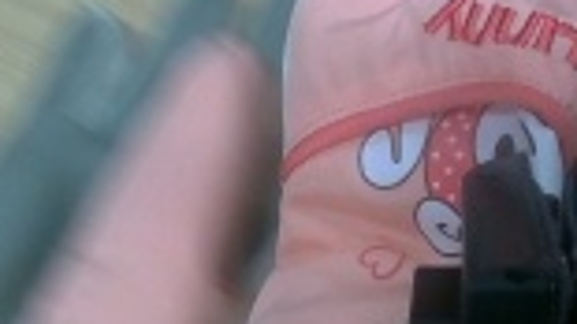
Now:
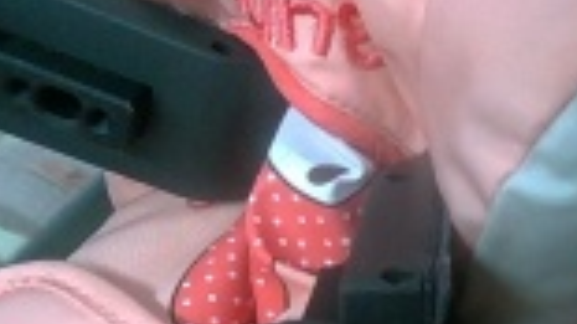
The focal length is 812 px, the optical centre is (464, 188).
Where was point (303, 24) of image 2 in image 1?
moved
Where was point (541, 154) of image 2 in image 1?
moved
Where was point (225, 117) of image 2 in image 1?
moved
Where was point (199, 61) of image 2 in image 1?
moved
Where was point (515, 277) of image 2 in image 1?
moved
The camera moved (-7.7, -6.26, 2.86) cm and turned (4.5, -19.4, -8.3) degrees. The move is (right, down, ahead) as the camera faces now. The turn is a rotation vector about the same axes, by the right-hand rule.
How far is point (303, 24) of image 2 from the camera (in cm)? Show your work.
Same point in image 1: it moved, so can't triangulate
Depth by eye ≈ 8.7 cm
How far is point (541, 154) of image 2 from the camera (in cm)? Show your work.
Same point in image 1: it moved, so can't triangulate
Depth by eye ≈ 7.3 cm
